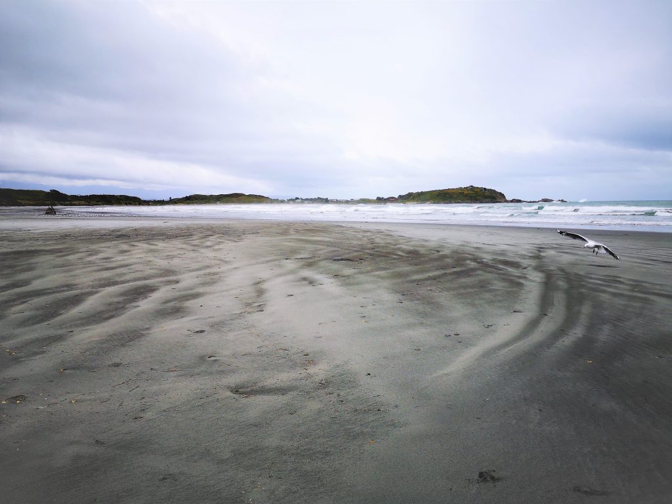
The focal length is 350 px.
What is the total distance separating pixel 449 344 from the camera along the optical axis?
3.11m

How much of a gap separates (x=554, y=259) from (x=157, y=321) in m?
8.16

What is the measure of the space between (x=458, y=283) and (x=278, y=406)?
4.07 meters

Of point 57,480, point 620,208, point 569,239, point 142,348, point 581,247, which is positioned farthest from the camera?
point 620,208

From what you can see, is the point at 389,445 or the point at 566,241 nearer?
the point at 389,445

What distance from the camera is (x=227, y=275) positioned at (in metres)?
5.71

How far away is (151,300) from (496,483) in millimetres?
4001

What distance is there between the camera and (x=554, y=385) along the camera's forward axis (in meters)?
2.45

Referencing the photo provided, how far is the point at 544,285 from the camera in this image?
5.46 m

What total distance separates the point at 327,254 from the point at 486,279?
142 inches

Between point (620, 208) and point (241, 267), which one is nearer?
point (241, 267)

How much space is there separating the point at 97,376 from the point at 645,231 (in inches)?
808

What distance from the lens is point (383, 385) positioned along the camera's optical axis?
94.8 inches

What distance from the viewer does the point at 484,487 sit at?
61.8 inches

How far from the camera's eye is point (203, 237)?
37.5 feet

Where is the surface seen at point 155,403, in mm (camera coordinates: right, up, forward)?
(-1109, -932, 2150)

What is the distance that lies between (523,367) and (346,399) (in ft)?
4.83

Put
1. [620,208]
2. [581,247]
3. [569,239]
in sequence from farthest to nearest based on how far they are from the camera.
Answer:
[620,208] → [569,239] → [581,247]

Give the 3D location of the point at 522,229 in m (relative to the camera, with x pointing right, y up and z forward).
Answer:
(8.93, 1.09, 16.83)

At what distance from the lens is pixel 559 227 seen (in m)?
18.2

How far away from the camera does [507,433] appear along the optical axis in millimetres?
1934

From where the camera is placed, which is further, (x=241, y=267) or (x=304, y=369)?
(x=241, y=267)

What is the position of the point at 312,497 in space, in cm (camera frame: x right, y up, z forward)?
(-10, -105, 150)
